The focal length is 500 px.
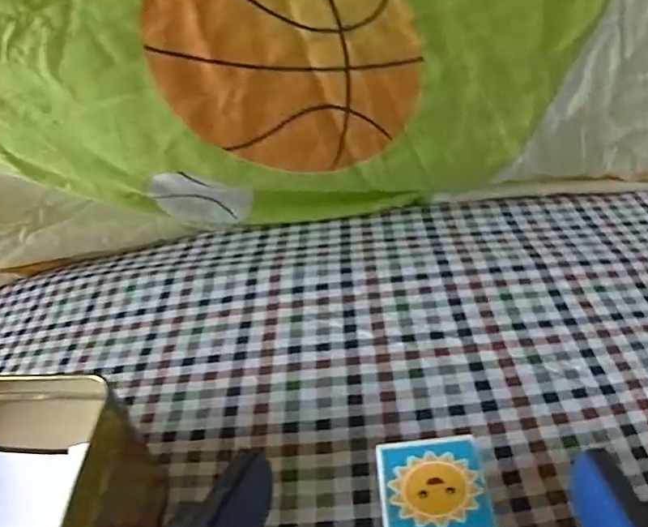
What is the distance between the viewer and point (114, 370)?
0.244m

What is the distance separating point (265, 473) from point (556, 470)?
114 mm

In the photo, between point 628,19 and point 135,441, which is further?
point 628,19

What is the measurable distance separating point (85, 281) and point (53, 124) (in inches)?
4.39

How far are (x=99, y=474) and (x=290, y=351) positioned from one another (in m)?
0.121

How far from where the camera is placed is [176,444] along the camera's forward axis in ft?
0.641

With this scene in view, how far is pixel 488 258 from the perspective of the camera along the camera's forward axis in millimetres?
279

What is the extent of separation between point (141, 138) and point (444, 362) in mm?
212

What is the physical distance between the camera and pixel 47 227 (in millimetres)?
319

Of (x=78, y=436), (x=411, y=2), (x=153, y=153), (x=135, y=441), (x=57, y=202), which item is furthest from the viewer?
(x=57, y=202)

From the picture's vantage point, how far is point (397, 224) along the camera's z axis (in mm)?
328

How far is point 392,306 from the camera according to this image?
254 millimetres

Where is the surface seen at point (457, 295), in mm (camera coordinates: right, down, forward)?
(70, 17, 255)

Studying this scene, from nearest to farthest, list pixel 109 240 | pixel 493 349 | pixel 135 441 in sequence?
pixel 135 441, pixel 493 349, pixel 109 240

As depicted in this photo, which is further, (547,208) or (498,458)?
(547,208)

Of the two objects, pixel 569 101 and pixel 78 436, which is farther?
pixel 569 101

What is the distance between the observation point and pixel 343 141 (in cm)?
28.6

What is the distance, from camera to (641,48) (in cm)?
26.3

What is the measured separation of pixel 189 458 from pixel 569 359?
17.4cm

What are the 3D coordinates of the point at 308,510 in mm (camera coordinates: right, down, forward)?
(-8, 87, 161)

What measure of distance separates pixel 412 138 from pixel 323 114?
5.6 cm

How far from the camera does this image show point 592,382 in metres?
0.189

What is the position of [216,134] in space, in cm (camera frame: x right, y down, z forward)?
(-6.4, -7.5, 27.6)
